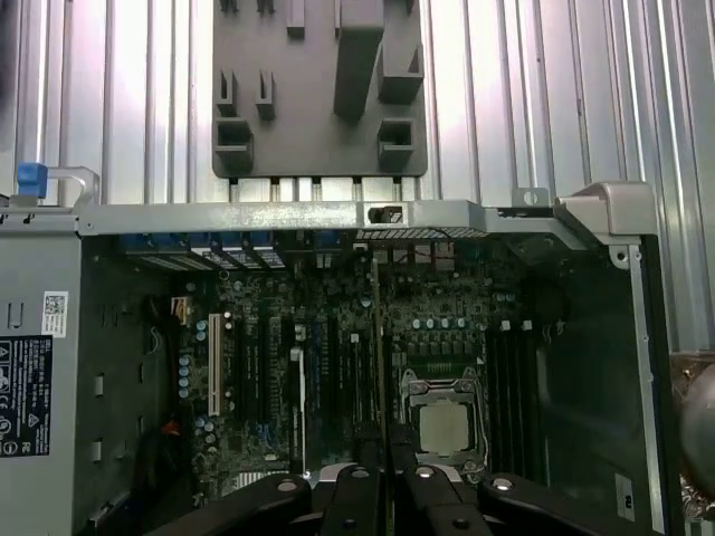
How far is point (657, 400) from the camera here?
0.259 meters

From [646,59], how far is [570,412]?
15.51 inches

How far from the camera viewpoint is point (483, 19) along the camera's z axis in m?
0.464

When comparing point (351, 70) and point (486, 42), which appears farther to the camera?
point (486, 42)

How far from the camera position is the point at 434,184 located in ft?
1.441

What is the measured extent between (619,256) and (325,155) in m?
0.271

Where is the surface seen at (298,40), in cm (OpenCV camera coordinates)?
(-5.8, -23.2, 43.7)

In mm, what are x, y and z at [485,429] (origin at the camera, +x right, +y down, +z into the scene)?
(115, 140, 397)

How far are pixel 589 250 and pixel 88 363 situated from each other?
0.317m

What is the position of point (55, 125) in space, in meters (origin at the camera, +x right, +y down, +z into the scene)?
(-0.289, -0.142, 0.418)

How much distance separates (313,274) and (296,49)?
22.6cm

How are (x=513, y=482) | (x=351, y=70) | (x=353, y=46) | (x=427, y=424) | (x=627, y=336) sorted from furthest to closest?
(x=427, y=424), (x=351, y=70), (x=353, y=46), (x=627, y=336), (x=513, y=482)

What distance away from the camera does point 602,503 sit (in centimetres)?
31.5

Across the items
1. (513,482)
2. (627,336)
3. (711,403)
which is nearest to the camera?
(513,482)

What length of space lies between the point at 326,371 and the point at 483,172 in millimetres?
249

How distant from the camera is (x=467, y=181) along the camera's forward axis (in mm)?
442

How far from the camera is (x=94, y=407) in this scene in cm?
26.0

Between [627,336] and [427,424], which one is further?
[427,424]

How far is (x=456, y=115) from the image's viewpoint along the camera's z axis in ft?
1.474

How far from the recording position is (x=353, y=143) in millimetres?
433

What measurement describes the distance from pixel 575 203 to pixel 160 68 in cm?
39.9

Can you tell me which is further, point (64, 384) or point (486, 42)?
point (486, 42)

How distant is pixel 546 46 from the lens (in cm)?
46.6
